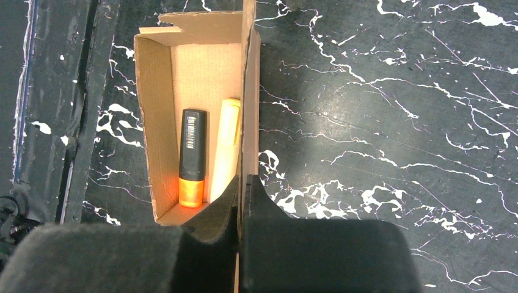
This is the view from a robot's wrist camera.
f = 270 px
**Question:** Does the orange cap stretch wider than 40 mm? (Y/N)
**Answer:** N.

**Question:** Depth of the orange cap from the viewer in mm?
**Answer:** 283 mm.

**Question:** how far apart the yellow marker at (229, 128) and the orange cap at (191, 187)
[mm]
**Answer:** 79 mm.

